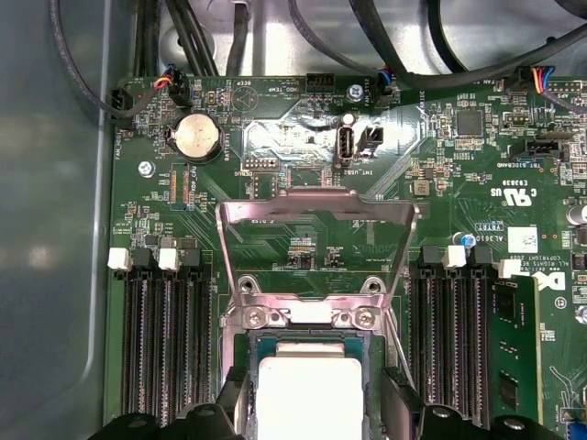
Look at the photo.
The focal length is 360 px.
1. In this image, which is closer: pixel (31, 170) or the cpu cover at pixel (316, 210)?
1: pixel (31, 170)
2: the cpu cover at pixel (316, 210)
1
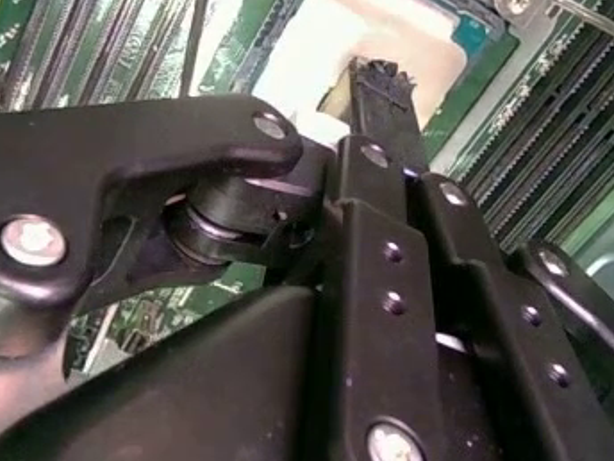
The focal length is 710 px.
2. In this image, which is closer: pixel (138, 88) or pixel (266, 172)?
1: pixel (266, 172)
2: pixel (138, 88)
1
